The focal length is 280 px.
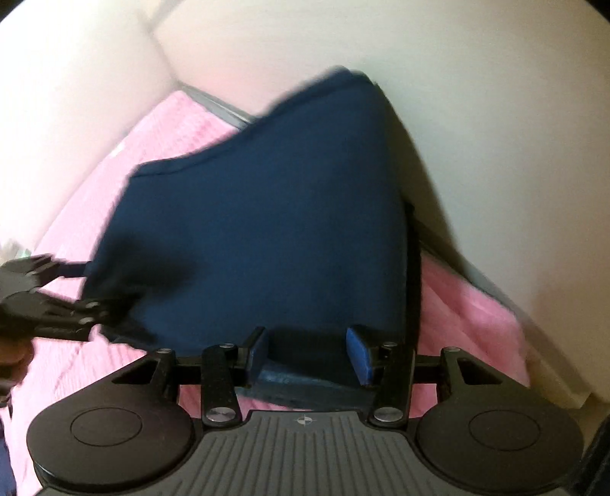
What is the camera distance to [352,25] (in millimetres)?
144

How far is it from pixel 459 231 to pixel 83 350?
714 mm

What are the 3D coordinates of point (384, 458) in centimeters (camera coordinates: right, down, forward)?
(1.5, 3.8, 4.4)

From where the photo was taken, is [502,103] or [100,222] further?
[100,222]

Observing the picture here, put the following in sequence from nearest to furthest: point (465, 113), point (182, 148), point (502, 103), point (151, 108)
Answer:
1. point (502, 103)
2. point (465, 113)
3. point (182, 148)
4. point (151, 108)

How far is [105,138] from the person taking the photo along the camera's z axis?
34.30 inches

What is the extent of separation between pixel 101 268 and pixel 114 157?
38.02 inches

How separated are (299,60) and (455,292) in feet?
0.912

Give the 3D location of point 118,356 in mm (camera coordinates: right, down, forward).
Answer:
(-339, 166, 410)

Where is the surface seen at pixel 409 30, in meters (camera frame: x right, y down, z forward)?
(0.060, -0.136, 0.115)

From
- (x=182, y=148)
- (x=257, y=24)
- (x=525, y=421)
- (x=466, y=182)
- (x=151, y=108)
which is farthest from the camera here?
(x=151, y=108)

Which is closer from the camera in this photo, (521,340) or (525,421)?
(525,421)

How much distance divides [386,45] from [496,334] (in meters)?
0.260

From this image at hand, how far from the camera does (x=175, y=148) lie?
25.83 inches

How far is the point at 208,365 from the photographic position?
80 millimetres

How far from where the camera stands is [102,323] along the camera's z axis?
23.9 centimetres

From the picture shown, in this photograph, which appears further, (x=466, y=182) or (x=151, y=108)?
(x=151, y=108)

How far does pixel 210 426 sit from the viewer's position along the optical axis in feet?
0.174

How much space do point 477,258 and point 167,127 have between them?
0.928 meters

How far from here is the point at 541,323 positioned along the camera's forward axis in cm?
17.8

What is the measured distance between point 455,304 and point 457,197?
0.109 meters

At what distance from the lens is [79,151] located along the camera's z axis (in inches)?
32.56

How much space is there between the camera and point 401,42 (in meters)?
0.129
